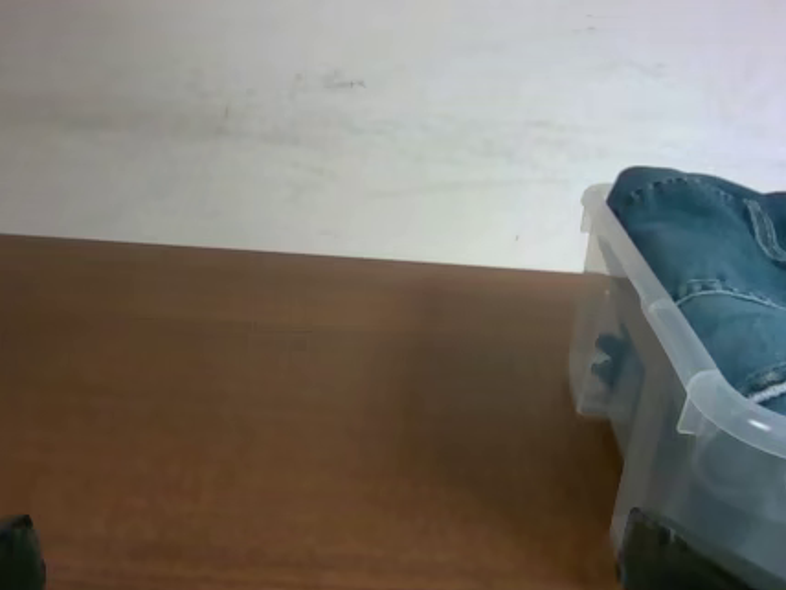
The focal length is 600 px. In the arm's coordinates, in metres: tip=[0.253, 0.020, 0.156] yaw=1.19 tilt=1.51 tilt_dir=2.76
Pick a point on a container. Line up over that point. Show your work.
Container: pixel (718, 432)
Spot straight below the gripper: below the picture
Gap right in the picture ≈ 0.133 m
Gap up in the picture ≈ 0.092 m
Picture right, in the arm's axes = (cos(yaw), sin(yaw)) = (cos(1.19), sin(1.19)) = (0.372, 0.928)
Picture up, in the arm's axes = (-sin(yaw), cos(yaw)) = (-0.928, 0.372)
Move = gap right × picture right + gap up × picture up = 0.133 × (0.372, 0.928) + 0.092 × (-0.928, 0.372) = (-0.036, 0.158) m
Goal = tip + move = (0.253, 0.020) + (-0.036, 0.158) = (0.217, 0.178) m
Distance to move = √((-0.036)² + 0.158²) = 0.162 m
Lined up already (within 0.02 m)? 0.162 ≥ 0.02, so no
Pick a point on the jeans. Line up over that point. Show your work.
Jeans: pixel (775, 276)
Spot straight below the gripper: below the picture
Gap right in the picture ≈ 0.212 m
Gap up in the picture ≈ 0.194 m
Picture right, in the arm's axes = (cos(yaw), sin(yaw)) = (cos(1.19), sin(1.19)) = (0.372, 0.928)
Picture up, in the arm's axes = (-sin(yaw), cos(yaw)) = (-0.928, 0.372)
Move = gap right × picture right + gap up × picture up = 0.212 × (0.372, 0.928) + 0.194 × (-0.928, 0.372) = (-0.101, 0.269) m
Goal = tip + move = (0.253, 0.020) + (-0.101, 0.269) = (0.152, 0.289) m
Distance to move = √((-0.101)² + 0.269²) = 0.287 m
Lined up already (within 0.02 m)? 0.287 ≥ 0.02, so no
